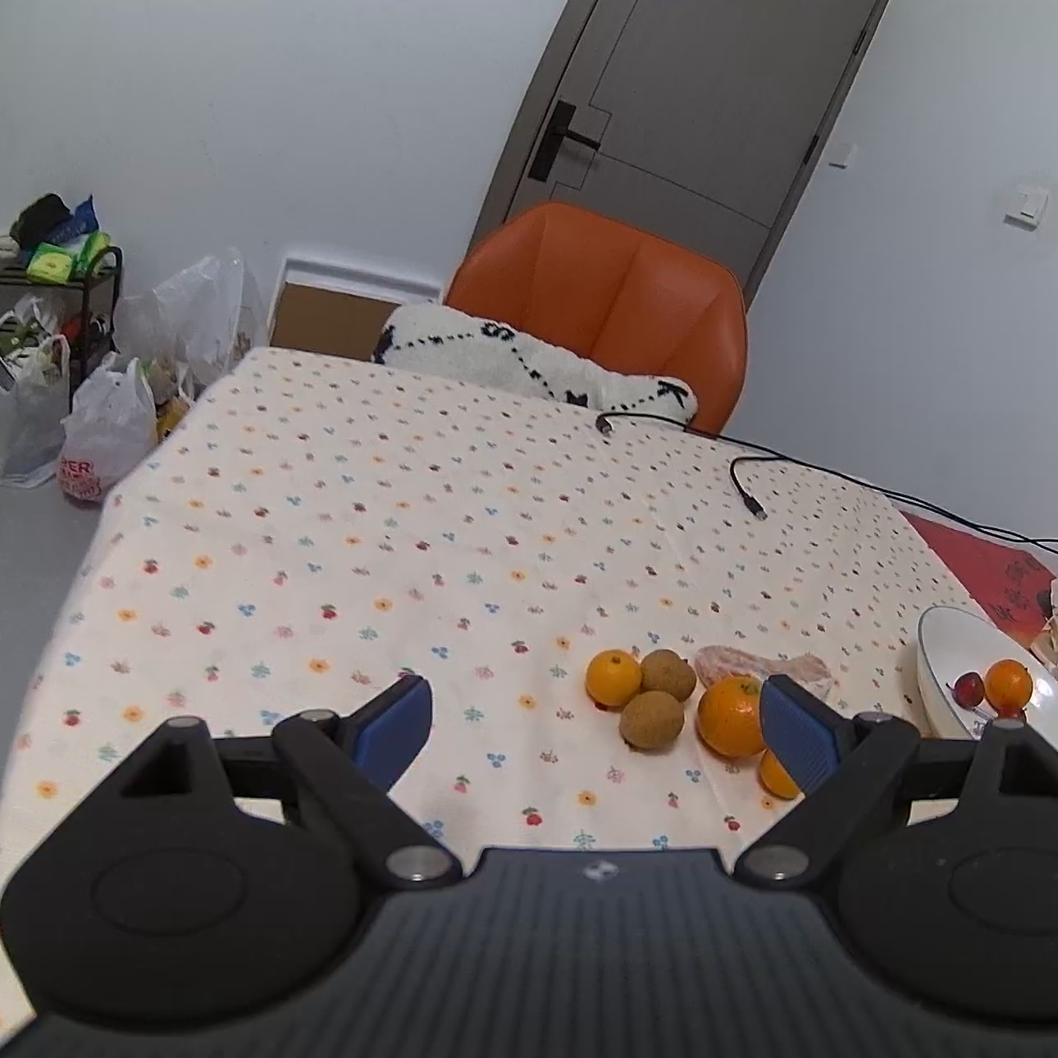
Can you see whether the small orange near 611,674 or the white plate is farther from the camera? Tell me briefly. The white plate.
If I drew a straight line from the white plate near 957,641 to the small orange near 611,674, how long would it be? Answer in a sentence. I get 30.9 cm.
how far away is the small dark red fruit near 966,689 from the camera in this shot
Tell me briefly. 36.5 cm or so.
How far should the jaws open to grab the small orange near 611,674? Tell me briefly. Probably around 2.5 cm.
